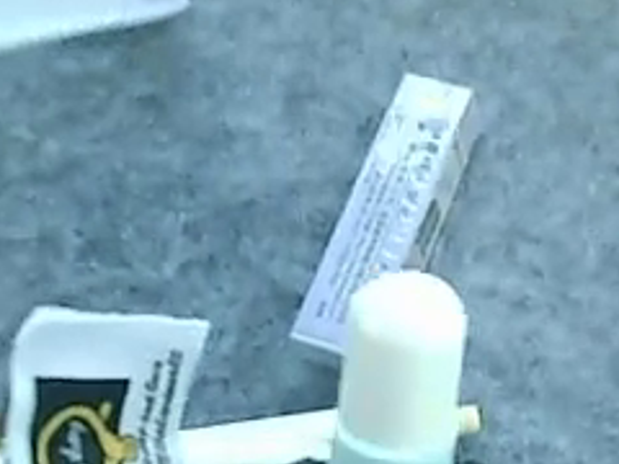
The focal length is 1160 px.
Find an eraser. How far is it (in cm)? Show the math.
Location: (406, 189)
Opposite edges: (333, 357), (453, 85)
Apparent span = √((453 − 333)² + (357 − 85)²) = 297 px
Physical span ≈ 6.0 cm
Depth = focal length × physical span / apparent span = 1160 × 6.0 / 297 = 23.4 cm
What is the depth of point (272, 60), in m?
0.26
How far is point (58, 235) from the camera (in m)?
0.25
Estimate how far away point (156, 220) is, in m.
0.25
